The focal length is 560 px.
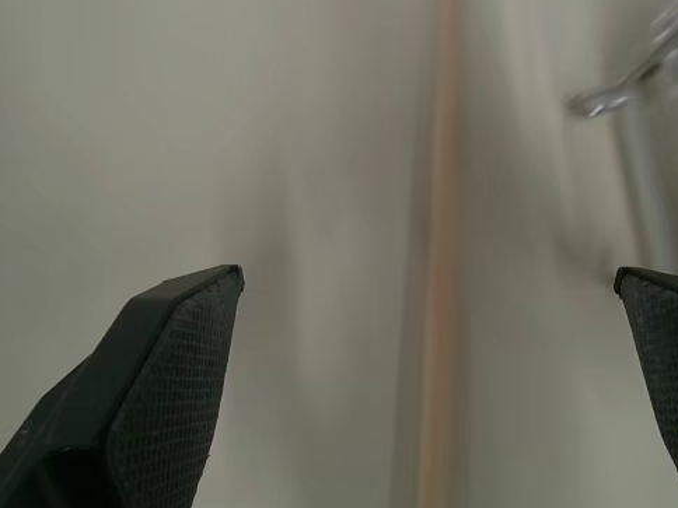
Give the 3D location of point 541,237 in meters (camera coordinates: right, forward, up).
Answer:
(0.056, 0.152, 0.005)

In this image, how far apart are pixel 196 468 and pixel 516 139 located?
4.94 inches

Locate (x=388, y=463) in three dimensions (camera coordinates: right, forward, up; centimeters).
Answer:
(1.2, 13.1, -4.9)

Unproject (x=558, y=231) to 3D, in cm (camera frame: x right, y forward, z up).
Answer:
(6.2, 15.3, 0.6)

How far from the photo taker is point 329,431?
13.2 cm

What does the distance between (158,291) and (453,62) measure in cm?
12.2

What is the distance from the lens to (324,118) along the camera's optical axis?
156mm

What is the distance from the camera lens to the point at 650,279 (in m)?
0.089

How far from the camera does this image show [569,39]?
0.562 ft

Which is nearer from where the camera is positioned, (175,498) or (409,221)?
(175,498)

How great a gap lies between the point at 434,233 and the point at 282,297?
44 mm

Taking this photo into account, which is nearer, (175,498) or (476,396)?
(175,498)

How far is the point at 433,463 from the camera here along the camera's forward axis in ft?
0.431

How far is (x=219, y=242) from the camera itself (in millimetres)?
144

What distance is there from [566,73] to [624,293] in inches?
3.82

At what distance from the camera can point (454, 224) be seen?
15.0 cm

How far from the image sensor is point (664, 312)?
8.3cm

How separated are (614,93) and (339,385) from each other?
12.1 cm

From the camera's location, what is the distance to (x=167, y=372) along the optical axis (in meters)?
0.071

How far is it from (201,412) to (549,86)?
14.1cm

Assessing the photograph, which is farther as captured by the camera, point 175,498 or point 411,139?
point 411,139
